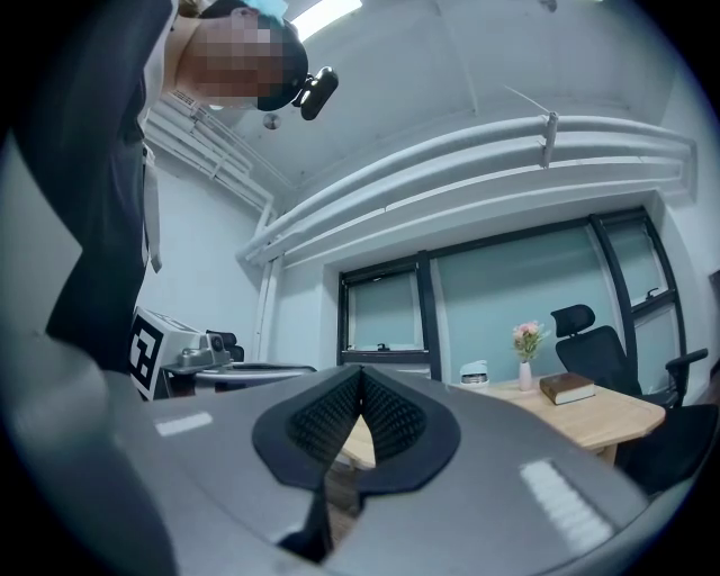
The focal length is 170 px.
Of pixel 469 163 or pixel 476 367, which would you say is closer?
pixel 476 367

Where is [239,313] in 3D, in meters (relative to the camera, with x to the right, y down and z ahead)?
(-1.466, 0.316, 1.745)

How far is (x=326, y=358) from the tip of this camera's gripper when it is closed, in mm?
1539

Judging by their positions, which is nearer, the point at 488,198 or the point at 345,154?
the point at 488,198

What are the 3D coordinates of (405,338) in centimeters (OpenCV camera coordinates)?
(37.2, 45.0, 143.1)

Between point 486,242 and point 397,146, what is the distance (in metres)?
1.375

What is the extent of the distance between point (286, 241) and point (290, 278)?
50.6 centimetres

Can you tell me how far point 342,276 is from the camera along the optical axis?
6.101ft

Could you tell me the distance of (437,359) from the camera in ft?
3.807

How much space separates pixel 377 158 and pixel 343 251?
3.780ft

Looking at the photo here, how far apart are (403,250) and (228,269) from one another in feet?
6.456

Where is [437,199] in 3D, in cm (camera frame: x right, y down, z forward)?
(55.9, -65.7, 114.6)

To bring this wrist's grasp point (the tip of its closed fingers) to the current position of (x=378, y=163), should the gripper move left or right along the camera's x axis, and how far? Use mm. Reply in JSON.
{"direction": "right", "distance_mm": 102}

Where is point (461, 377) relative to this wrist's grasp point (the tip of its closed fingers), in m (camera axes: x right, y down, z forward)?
(0.327, 0.242, 0.363)

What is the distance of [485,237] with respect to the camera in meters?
1.227

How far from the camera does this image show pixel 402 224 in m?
1.387

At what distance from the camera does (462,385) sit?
0.448 metres

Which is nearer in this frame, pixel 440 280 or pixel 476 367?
pixel 476 367

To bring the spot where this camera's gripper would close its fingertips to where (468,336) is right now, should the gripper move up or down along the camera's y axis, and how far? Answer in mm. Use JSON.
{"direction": "down", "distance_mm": 339}

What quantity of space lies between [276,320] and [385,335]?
49.22 inches

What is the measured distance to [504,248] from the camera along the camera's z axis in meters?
1.176

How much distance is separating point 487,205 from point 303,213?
1.408m

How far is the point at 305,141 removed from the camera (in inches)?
65.40

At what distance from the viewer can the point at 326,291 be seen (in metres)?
1.649

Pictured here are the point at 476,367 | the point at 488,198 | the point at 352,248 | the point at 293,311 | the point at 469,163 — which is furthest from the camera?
the point at 293,311

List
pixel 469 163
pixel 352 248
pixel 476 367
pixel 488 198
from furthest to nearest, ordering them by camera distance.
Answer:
pixel 352 248
pixel 488 198
pixel 469 163
pixel 476 367

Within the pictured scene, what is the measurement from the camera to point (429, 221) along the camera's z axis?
1235 mm
